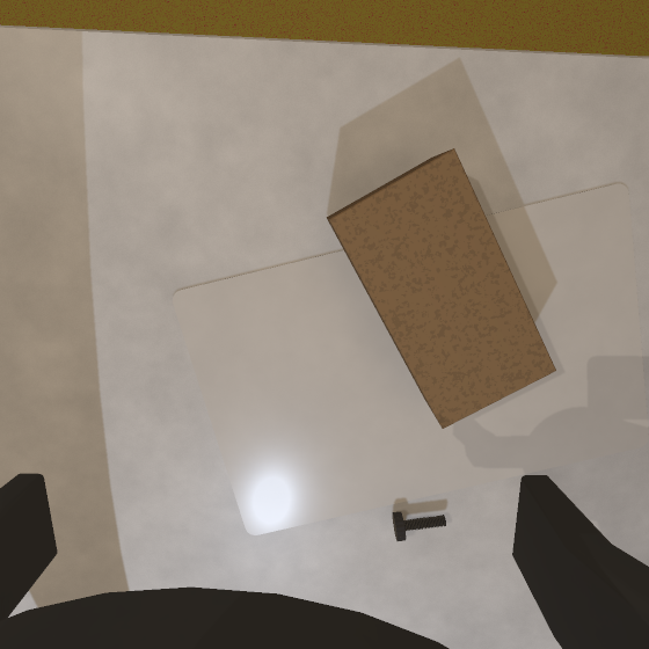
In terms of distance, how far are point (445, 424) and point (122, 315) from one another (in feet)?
0.87

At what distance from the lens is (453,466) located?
1.400 feet

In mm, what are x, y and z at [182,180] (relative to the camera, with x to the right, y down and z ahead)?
(-107, -109, 364)

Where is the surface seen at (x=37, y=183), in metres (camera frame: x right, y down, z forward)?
(-0.215, -0.106, 0.361)

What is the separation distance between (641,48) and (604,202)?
38.61 inches

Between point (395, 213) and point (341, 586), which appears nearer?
point (395, 213)

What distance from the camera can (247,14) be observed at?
1.02 metres

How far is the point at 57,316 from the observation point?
15.19 inches

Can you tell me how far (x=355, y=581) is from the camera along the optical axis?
45.4cm

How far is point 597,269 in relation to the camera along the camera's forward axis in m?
0.39

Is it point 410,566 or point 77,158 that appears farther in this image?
point 410,566

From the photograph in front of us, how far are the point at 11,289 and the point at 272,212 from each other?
21.5 cm

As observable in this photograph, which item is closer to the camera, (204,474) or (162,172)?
(162,172)

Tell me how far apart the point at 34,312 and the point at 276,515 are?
26.6 centimetres

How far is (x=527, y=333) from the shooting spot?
33.7 cm

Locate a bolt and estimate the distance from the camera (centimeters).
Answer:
[414,524], 42.4 centimeters

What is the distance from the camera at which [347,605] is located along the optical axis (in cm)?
46.0

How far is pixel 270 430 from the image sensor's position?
0.41 metres

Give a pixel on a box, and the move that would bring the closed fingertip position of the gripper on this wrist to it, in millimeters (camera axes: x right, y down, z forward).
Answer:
[443,289], offset (89, -62, 231)
